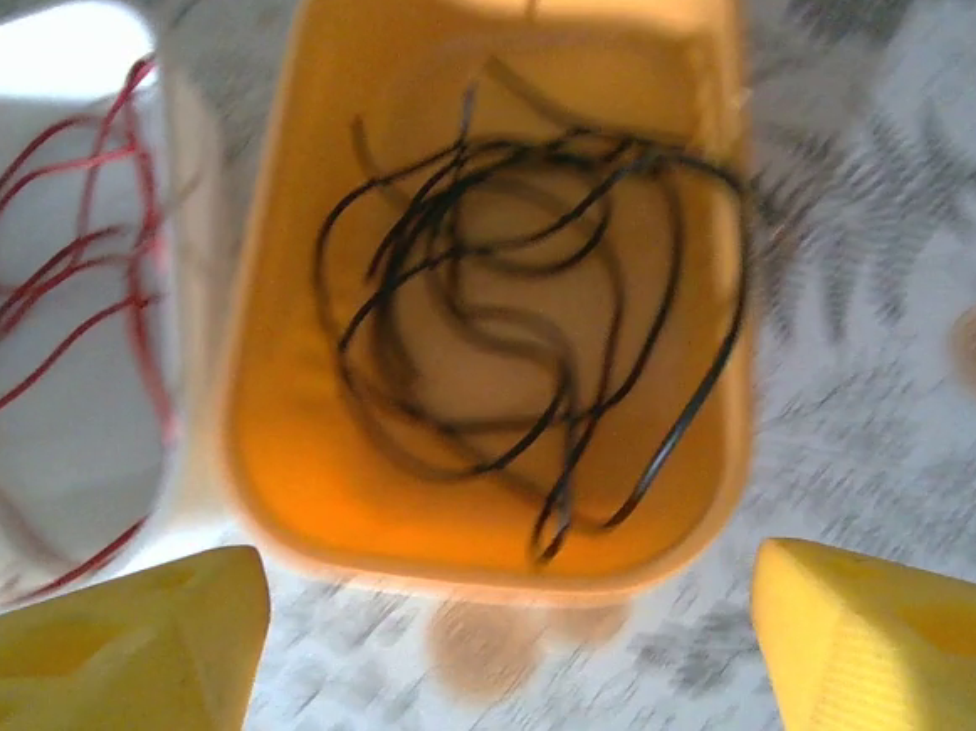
Prompt: Along the viewing direction, how far away is the white tray at (27,431) in inches?
Response: Maybe 11.4 inches.

Prompt: Would you need to slide right to line up with the white tray at (27,431)? Reply YES or NO.
Response: NO

Prompt: Is the gripper more to the left than the orange tray at (298,481) is? Reply YES or NO.
Response: NO

